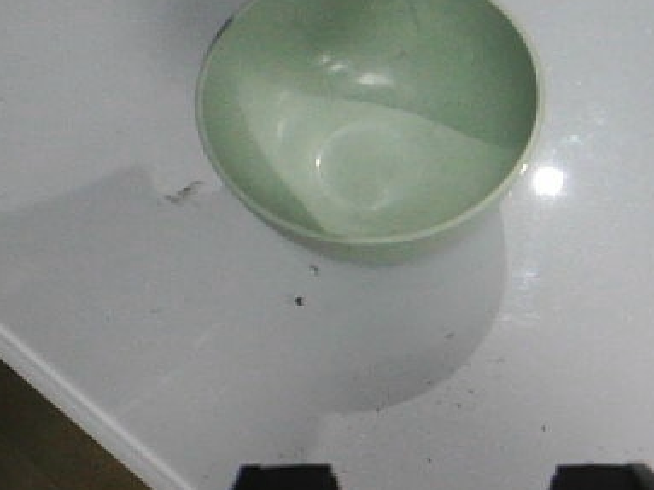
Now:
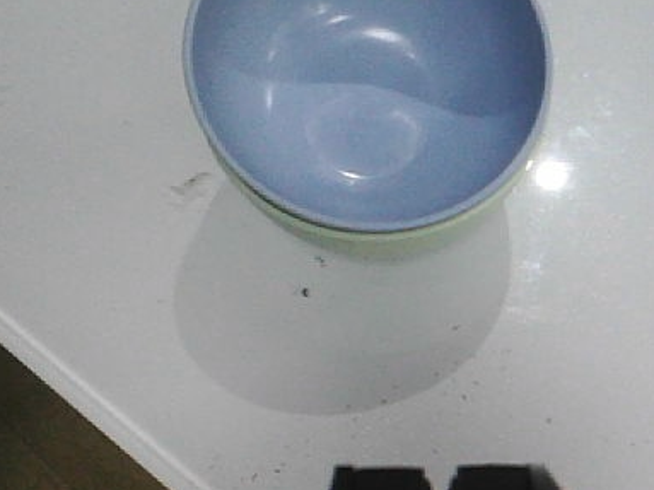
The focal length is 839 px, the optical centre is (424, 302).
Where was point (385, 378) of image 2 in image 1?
[379, 386]
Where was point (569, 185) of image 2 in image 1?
[563, 192]
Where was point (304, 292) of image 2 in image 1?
[298, 301]
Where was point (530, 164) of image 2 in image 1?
[525, 169]
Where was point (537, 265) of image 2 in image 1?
[531, 273]
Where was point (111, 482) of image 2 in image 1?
out of view
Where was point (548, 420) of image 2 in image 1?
[543, 428]
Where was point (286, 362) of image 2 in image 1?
[280, 371]
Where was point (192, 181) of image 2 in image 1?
[186, 190]
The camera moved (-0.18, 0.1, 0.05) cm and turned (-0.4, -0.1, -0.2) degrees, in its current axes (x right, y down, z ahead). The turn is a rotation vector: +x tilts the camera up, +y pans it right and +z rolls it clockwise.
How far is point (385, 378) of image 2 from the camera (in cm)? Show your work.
In image 1: (379, 386)
Lens distortion: small
Without the rotation = (379, 386) rotated by (0.4, 0.1, 0.2) degrees = (380, 380)
Parallax in x = 380 - 385 = -5 px, too small to triangulate
Estimated depth: about 33.9 cm
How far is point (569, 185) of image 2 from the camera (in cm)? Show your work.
In image 1: (563, 192)
Lens distortion: small
Without the rotation = (563, 192) rotated by (0.4, 0.1, 0.2) degrees = (565, 186)
Parallax in x = 565 - 569 = -4 px, too small to triangulate
Estimated depth: about 37.5 cm
